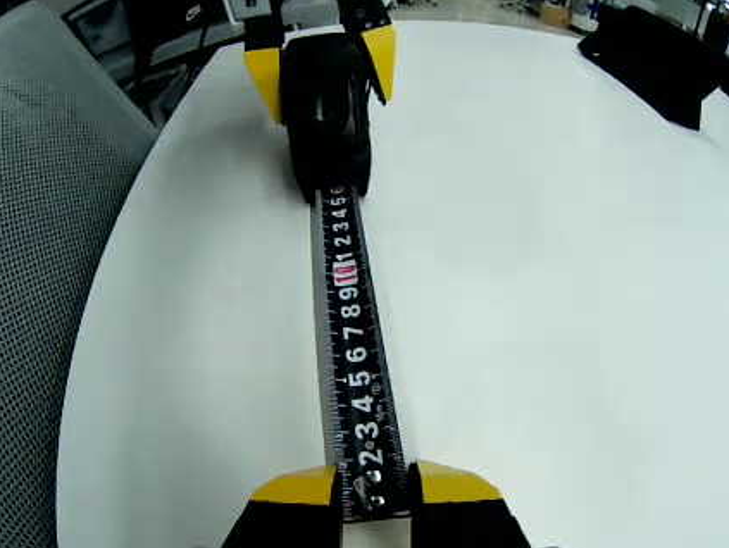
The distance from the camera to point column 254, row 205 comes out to 21.4 cm.
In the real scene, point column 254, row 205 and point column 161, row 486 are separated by 16.3 cm, point to point.
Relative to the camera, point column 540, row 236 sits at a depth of 18.9 cm.
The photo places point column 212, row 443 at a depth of 13.0 cm.
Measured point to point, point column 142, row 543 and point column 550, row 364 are 19.6 cm apart.
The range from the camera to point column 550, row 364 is 14.4 cm.
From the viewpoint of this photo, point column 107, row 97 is 24.1 cm away.
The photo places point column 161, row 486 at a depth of 11.7 cm.
